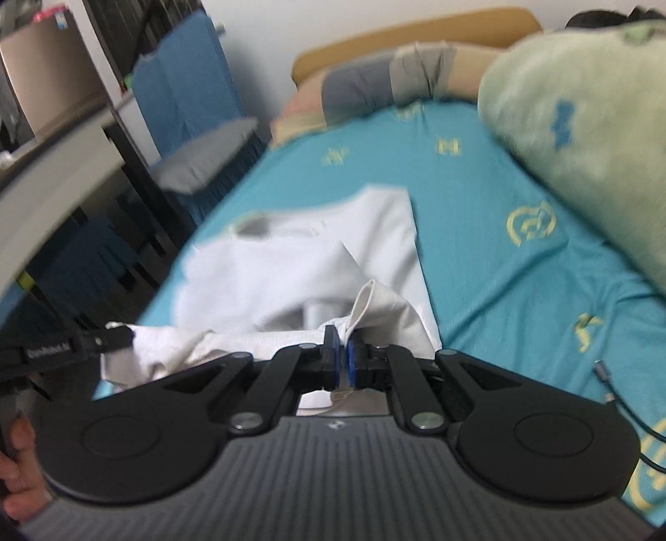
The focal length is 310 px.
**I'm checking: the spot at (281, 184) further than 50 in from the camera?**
no

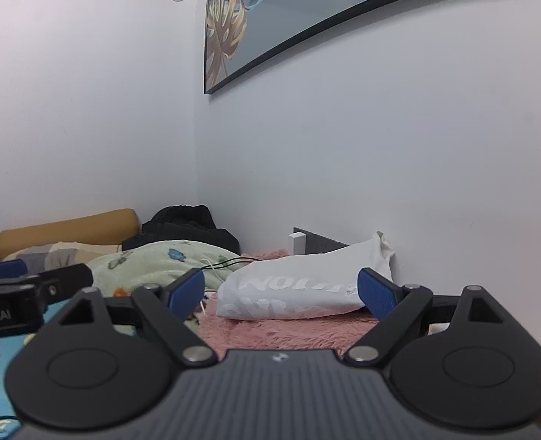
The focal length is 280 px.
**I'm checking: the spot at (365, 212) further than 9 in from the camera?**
yes

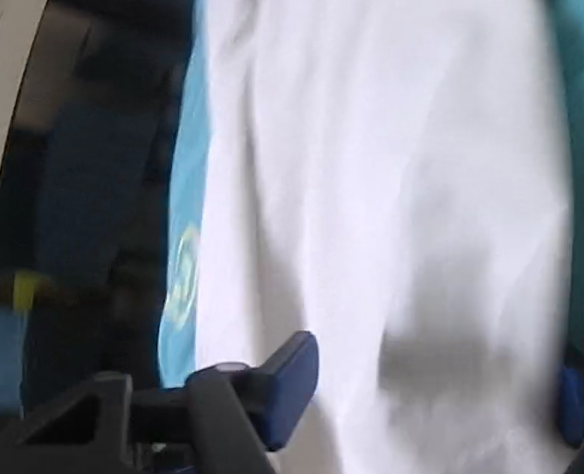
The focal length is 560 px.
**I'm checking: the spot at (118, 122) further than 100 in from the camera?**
no

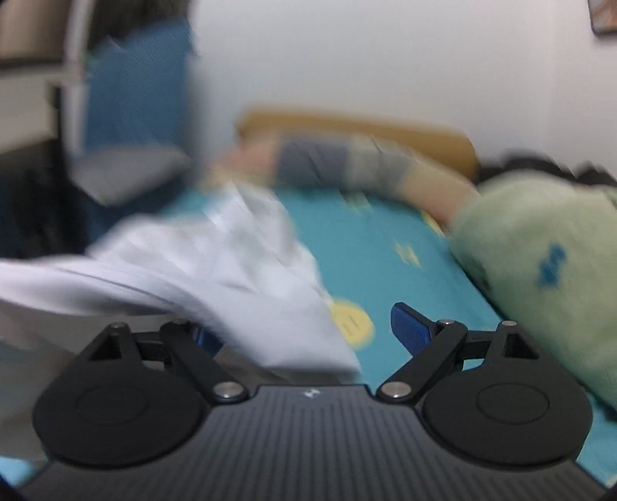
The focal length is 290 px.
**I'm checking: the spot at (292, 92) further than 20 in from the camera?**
yes

